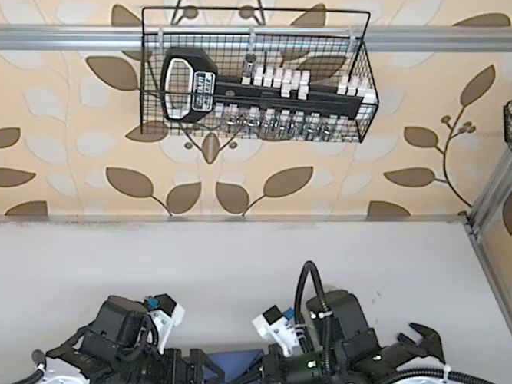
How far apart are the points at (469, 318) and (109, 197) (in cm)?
75.5
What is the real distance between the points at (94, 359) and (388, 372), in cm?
34.3
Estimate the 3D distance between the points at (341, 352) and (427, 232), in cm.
63.7
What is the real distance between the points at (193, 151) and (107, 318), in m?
0.525
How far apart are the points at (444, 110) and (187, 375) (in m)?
0.715
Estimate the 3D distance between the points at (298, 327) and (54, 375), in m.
0.371
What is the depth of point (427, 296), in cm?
109.5
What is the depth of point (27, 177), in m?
1.191
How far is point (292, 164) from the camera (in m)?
1.167
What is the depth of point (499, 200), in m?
1.192
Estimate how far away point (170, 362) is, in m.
0.794
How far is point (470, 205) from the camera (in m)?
1.235
